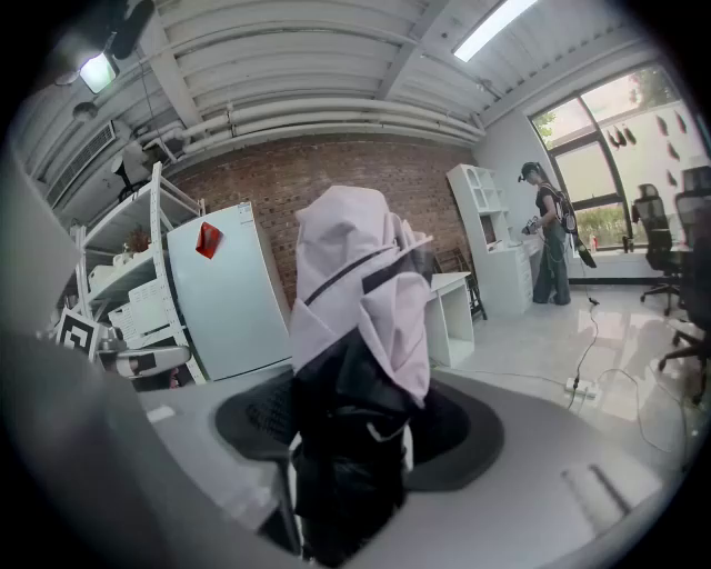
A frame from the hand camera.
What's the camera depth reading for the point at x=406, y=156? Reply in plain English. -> The point at x=406, y=156 has a depth from the camera of 1.71 m.
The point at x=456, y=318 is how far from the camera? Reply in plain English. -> In this image, the depth of the point at x=456, y=318 is roughly 1.38 m.
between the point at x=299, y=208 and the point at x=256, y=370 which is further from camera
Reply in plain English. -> Seen from the camera, of the point at x=299, y=208 and the point at x=256, y=370 the further one is the point at x=299, y=208.
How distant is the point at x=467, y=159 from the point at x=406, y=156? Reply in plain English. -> From the point at x=406, y=156 to the point at x=467, y=159 it is 1.37 m.
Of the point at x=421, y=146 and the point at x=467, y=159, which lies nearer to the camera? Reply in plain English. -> For the point at x=421, y=146 versus the point at x=467, y=159, closer to the camera is the point at x=421, y=146.
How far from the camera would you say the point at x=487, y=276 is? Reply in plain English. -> The point at x=487, y=276 sits 1.78 m from the camera.
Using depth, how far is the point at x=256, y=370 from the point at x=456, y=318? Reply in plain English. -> The distance of the point at x=256, y=370 from the point at x=456, y=318 is about 1.57 m.
